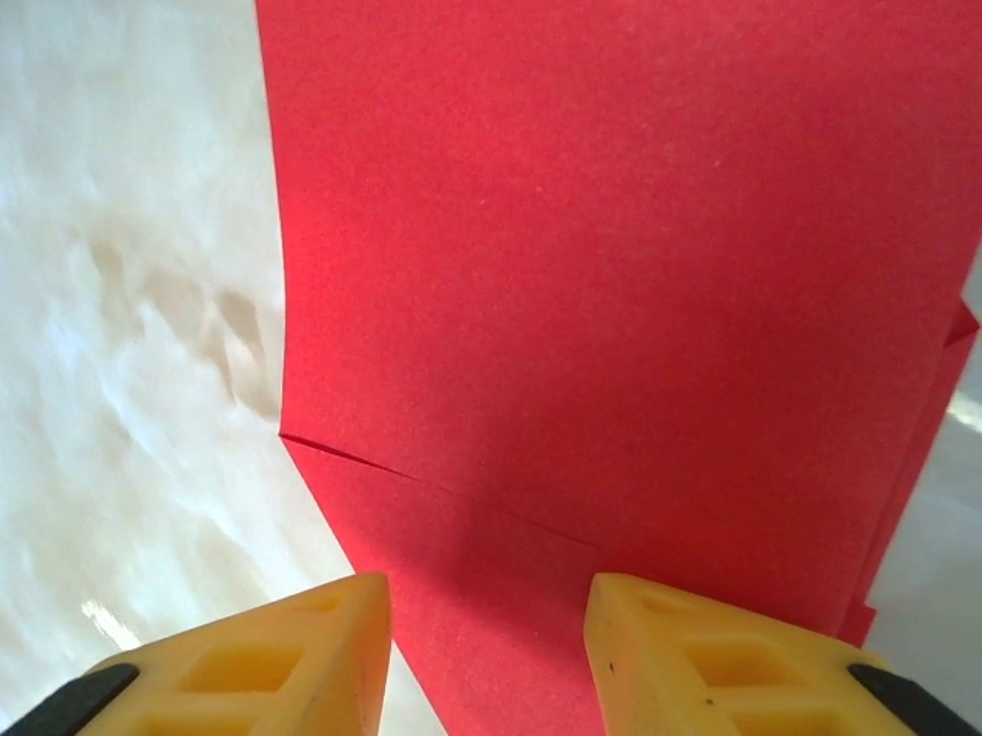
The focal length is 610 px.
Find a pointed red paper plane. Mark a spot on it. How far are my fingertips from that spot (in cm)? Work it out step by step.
Where the fingertips would meet: pixel (495, 602), depth ≈ 9.3 cm
Pointed red paper plane: pixel (629, 259), depth ≈ 7.8 cm
Ahead = object depth − fingertip depth = 7.8 − 9.3 = -1.5 cm
Right of the fingertips ≈ 1.7 cm
Down from the fingertips ≈ -5.0 cm
Straight-line distance = √(ahead² + right² + down²) = √((-1.5)² + 1.7² + (-5.0)²) = 5.5 cm
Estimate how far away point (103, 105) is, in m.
0.113
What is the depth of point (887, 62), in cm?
6.4
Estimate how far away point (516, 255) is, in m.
0.084
